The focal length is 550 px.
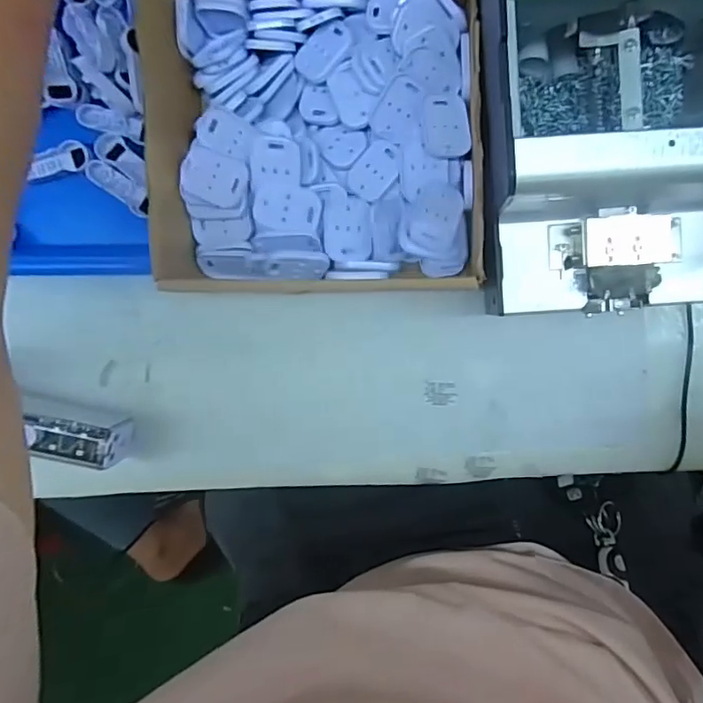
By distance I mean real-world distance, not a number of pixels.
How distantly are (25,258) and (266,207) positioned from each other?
18.6 cm

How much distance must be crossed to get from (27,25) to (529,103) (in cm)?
24.4

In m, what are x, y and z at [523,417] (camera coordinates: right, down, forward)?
(0.125, 0.046, 0.377)

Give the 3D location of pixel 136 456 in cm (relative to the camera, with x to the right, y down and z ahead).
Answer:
(-14.2, 7.1, 41.0)

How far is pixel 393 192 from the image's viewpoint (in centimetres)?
35.0

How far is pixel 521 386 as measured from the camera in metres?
0.375

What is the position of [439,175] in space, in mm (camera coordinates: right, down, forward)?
(57, -110, 336)

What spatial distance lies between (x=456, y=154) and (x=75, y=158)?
250 millimetres

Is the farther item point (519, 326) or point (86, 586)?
point (86, 586)

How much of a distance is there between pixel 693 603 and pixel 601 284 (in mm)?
300

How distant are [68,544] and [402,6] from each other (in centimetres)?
134.8

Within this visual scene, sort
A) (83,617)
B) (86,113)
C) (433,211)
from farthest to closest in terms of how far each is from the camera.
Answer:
(83,617) → (86,113) → (433,211)

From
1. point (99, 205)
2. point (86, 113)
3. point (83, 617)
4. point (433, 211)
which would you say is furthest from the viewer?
point (83, 617)

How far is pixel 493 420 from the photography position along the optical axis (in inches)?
14.87

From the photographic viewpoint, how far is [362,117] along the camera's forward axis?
0.342 meters

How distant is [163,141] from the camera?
33.5 centimetres

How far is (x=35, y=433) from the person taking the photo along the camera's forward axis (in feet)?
1.231

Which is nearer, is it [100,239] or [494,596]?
[494,596]

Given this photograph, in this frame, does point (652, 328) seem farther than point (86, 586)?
No

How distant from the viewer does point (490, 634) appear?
12.48 inches

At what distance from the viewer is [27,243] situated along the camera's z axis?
0.417 m

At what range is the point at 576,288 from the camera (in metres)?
0.290

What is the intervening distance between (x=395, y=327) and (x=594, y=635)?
23.6cm
